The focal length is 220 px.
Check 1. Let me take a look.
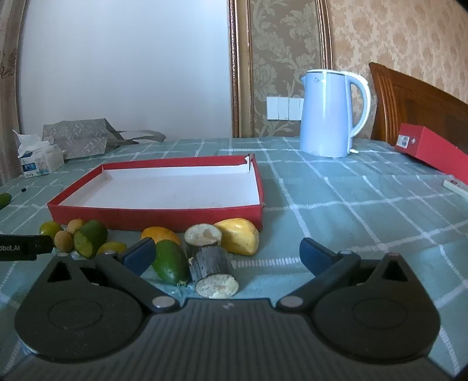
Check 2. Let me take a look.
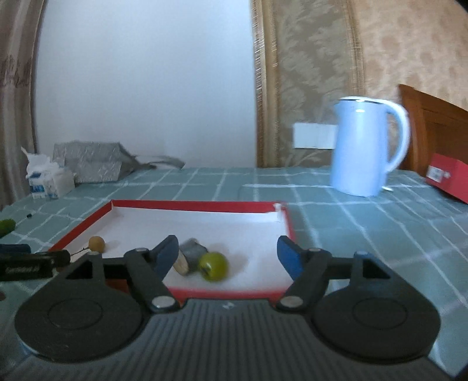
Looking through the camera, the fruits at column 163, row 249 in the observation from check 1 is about 7.0in away.
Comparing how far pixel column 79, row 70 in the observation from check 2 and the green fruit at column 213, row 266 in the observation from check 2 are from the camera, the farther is pixel column 79, row 70 in the observation from check 2.
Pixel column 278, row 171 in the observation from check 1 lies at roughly 17.2in from the camera.
